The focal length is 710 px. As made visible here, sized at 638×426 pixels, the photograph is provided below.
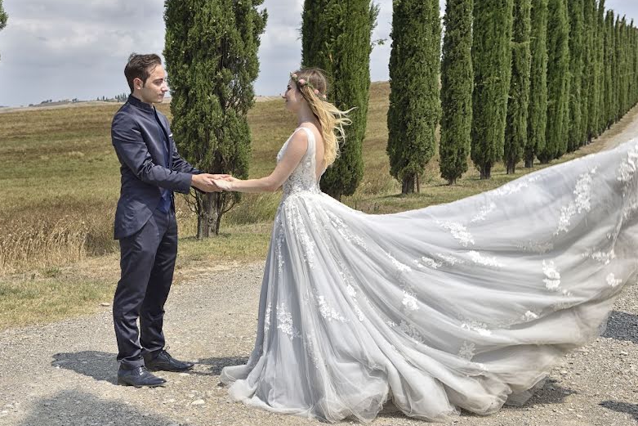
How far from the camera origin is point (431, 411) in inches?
185

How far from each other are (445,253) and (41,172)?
1111 inches

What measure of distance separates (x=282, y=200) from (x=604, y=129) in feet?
181

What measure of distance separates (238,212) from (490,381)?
1200cm

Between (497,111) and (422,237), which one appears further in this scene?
(497,111)

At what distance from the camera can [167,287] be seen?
5.71 meters

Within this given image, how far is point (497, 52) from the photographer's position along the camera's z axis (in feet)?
84.6

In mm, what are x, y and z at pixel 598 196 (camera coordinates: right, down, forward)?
(1916, -112, 4905)

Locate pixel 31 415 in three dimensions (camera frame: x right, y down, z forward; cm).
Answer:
(-193, 136, 480)

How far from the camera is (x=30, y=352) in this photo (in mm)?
6381

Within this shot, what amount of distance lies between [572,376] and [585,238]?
132cm

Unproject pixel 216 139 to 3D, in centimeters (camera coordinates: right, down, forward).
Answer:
(-177, -127, 1226)

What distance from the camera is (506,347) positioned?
16.1 ft

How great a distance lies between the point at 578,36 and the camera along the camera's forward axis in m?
40.0

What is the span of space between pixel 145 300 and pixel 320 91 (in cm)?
217

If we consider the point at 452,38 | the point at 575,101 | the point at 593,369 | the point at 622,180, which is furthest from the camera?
the point at 575,101

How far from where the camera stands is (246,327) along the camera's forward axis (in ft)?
23.5

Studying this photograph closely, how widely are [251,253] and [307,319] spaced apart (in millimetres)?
6185

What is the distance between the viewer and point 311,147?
17.3 feet

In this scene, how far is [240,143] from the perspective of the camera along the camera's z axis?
1255 centimetres

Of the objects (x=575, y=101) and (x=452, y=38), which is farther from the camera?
(x=575, y=101)

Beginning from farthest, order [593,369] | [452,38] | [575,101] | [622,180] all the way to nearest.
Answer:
[575,101], [452,38], [593,369], [622,180]

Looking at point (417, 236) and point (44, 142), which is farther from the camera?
point (44, 142)
